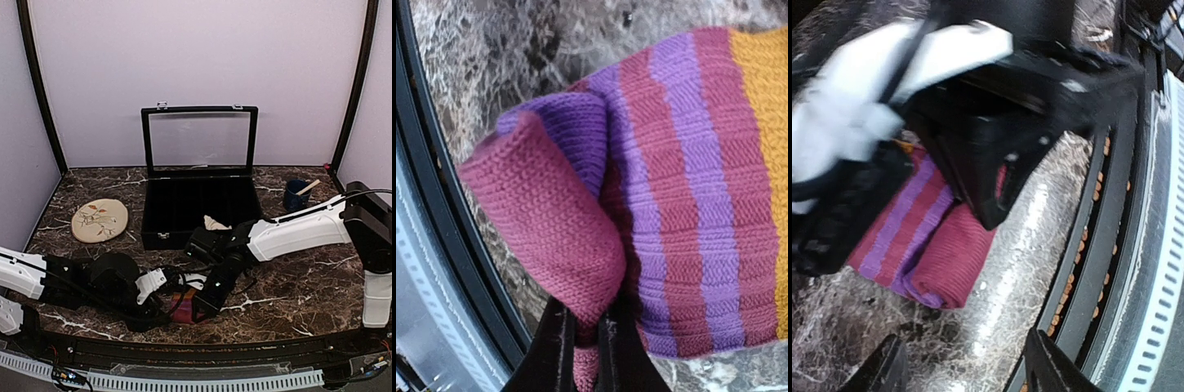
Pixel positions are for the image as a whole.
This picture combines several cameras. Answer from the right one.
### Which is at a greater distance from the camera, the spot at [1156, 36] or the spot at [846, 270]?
the spot at [1156, 36]

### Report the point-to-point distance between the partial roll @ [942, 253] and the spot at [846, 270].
6 centimetres

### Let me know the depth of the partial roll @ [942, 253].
13 centimetres

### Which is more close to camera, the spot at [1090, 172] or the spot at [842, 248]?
the spot at [842, 248]

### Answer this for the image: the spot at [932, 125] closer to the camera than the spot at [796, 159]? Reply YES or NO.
NO

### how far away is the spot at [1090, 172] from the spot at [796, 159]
20 centimetres

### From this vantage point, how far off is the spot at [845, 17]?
20 centimetres

